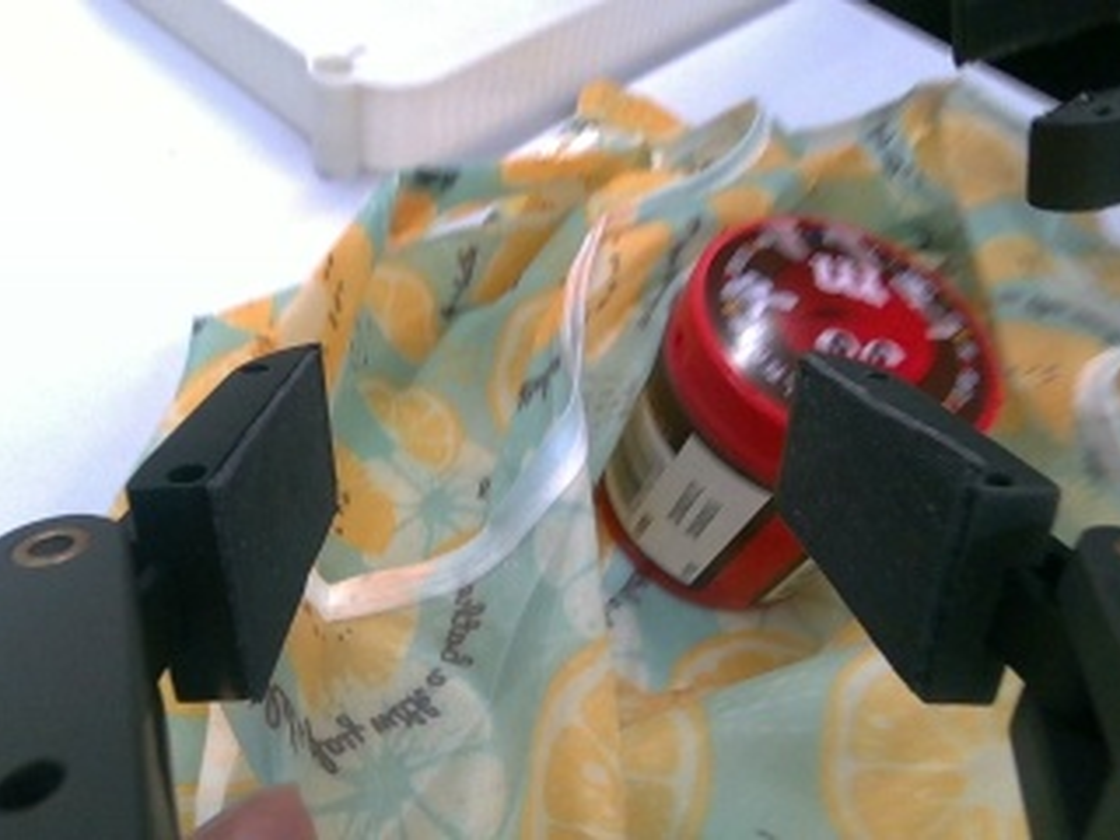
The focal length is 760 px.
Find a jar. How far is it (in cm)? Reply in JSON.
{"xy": [803, 288], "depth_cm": 14.9}
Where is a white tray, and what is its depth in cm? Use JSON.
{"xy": [411, 82], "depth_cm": 23.6}
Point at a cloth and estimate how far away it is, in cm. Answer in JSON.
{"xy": [551, 705], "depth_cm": 10.9}
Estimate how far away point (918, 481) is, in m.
0.081
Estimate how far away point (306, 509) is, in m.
0.099
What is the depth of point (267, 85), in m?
0.265
